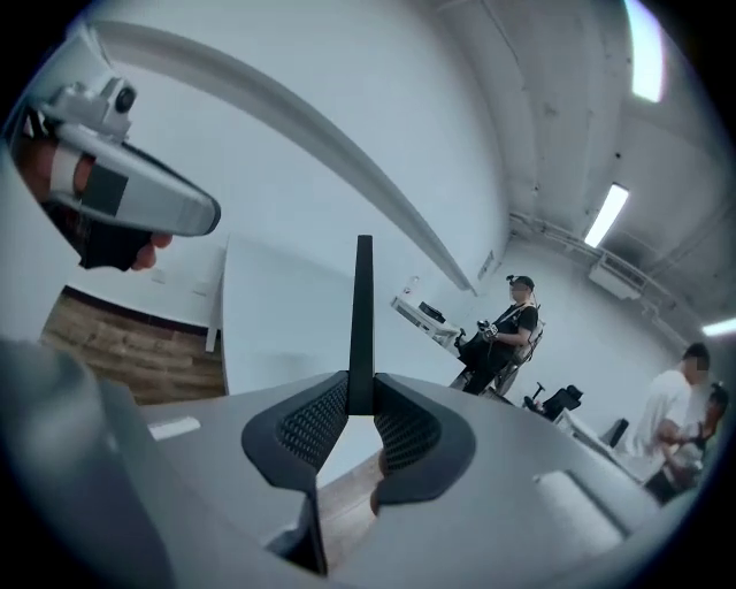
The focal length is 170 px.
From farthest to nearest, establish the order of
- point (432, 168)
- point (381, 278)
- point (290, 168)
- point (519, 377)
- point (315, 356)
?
point (519, 377), point (381, 278), point (432, 168), point (290, 168), point (315, 356)

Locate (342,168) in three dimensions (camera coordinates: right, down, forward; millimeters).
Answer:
(-153, -751, 946)

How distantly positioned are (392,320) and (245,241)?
0.858 m

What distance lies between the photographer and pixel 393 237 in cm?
143.1

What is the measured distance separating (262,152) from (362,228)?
787 mm

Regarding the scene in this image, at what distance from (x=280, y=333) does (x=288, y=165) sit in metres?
0.908

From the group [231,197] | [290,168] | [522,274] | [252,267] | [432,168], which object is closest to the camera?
[252,267]

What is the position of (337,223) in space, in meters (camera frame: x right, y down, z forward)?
(-0.194, -0.439, 1.102)

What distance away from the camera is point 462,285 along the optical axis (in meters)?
2.748

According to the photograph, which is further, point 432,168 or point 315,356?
point 432,168

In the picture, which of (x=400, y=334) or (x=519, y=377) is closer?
(x=400, y=334)

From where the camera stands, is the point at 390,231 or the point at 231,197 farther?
the point at 390,231

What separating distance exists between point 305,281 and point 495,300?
3508 millimetres

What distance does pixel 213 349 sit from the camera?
2.857ft

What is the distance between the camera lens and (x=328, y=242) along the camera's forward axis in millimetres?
1127

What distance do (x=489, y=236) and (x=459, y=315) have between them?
1.709 m

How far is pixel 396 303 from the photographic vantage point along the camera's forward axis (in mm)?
1799

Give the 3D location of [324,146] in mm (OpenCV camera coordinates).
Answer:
(-242, -829, 828)

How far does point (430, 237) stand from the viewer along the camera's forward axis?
5.414ft

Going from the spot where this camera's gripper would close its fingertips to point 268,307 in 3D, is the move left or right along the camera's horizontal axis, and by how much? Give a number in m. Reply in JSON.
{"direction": "left", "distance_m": 0.239}

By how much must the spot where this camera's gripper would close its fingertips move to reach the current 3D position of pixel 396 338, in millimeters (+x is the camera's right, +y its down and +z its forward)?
(126, 145, 587)

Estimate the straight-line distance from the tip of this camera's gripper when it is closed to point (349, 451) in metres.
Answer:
0.218

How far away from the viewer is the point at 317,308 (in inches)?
21.87

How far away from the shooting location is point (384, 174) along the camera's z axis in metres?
0.959

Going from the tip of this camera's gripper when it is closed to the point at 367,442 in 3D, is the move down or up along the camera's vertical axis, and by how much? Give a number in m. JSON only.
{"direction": "down", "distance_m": 0.199}

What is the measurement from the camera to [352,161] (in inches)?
37.49

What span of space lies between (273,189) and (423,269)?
1.601 metres
